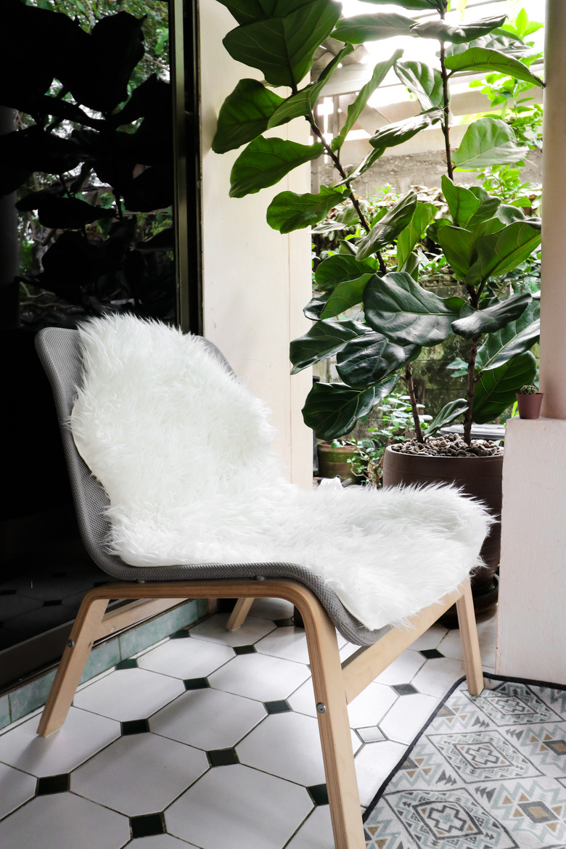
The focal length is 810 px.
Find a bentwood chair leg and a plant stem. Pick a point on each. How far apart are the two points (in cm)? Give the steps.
Bentwood chair leg: at (71, 664), depth ≈ 141.2 cm
Plant stem: at (349, 188), depth ≈ 191.8 cm
Gap in the image plane ≈ 111.0 cm
Depth gap = 191.8 - 141.2 = 50.6 cm
Straight-line distance = √(gap in the image plane² + depth gap²) = √(111.0² + 50.6²) = 122.0 cm
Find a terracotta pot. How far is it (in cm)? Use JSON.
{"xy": [472, 485], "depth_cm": 185.6}
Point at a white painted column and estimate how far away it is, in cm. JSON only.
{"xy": [251, 261], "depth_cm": 209.1}
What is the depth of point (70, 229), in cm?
161.2
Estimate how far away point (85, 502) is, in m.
1.37
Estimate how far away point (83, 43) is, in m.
1.61
